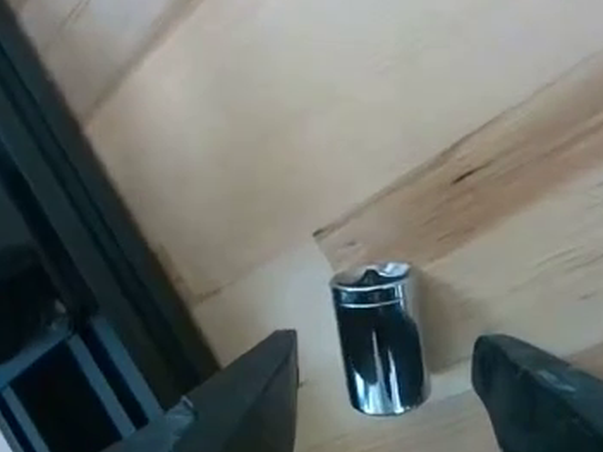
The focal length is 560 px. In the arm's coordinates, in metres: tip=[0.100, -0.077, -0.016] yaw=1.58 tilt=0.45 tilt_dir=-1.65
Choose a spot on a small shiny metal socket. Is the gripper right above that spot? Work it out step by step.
Small shiny metal socket: at (380, 341)
Going straight down, the gripper lands at: (396, 353)
Offset right in the picture ≈ 0.000 m
Offset up in the picture ≈ 0.006 m
Picture right, in the arm's axes = (cos(yaw), sin(yaw)) = (cos(1.58), sin(1.58)) = (-0.009, 1.000)
Picture up, in the arm's axes = (-sin(yaw), cos(yaw)) = (-1.000, -0.009)
Move = offset right * picture right + offset up * picture up = 0.000 * (-0.009, 1.000) + 0.006 * (-1.000, -0.009) = (-0.006, 0.000) m
New position = tip + move = (0.100, -0.077) + (-0.006, 0.000) = (0.094, -0.077) m
Length of the move = sqrt((-0.006)^2 + 0.000^2) = 0.006 m
Lined up (within 0.02 m)? 0.006 < 0.02, so yes
